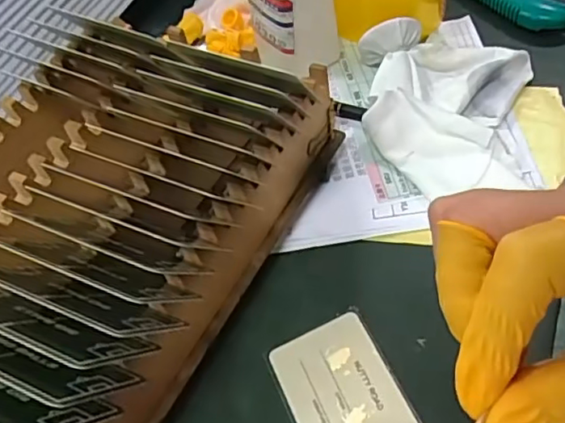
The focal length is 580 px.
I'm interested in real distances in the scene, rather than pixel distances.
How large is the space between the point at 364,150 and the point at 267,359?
16.2cm

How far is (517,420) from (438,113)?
265 millimetres

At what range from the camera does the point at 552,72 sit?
0.43 metres

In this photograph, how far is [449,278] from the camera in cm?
17.6

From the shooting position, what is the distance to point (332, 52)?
0.47 meters

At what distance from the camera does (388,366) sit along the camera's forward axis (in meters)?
0.32

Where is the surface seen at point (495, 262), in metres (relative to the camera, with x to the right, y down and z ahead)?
(0.061, 0.015, 0.161)

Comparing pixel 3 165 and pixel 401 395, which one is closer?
pixel 401 395

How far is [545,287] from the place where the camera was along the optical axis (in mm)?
153

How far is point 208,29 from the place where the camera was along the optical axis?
1.641 ft

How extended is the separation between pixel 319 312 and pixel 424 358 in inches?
2.62

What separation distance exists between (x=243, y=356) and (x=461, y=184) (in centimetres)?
17.4

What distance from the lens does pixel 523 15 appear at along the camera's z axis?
1.496 feet

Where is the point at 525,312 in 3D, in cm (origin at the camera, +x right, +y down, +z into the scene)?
(6.6, 2.8, 15.4)

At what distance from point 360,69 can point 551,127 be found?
0.16m

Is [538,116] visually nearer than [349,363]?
No

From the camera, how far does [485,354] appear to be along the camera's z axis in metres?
0.16

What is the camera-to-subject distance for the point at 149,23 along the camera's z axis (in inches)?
22.14

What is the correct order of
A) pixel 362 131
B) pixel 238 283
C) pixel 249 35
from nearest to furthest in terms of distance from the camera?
pixel 238 283
pixel 362 131
pixel 249 35

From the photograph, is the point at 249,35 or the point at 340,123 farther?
the point at 249,35

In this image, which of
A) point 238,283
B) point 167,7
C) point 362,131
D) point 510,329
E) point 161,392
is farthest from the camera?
point 167,7

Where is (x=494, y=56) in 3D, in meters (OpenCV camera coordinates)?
(0.165, -0.120, 0.428)
